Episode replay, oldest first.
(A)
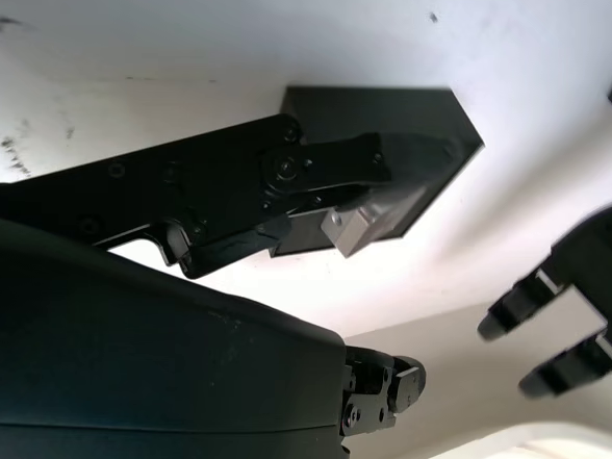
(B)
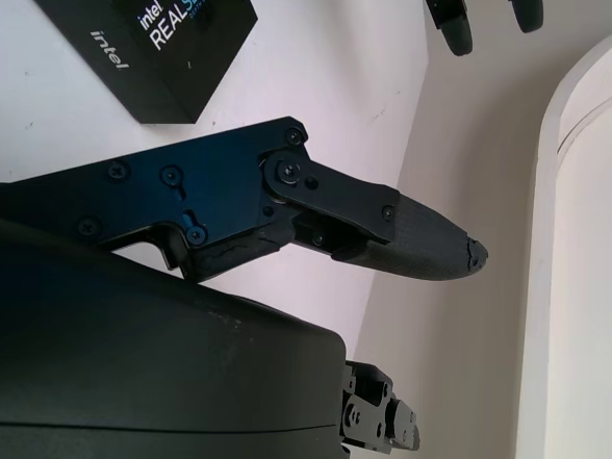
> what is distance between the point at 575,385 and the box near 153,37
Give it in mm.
Estimated: 800 millimetres.
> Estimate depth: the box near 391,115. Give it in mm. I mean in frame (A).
177 millimetres from the camera.
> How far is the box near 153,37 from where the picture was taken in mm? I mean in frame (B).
I'd estimate 188 millimetres.
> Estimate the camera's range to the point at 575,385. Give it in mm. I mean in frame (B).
Its depth is about 675 millimetres.
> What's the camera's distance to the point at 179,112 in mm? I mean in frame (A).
163 millimetres from the camera.
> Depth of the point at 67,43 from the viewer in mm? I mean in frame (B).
About 192 millimetres.
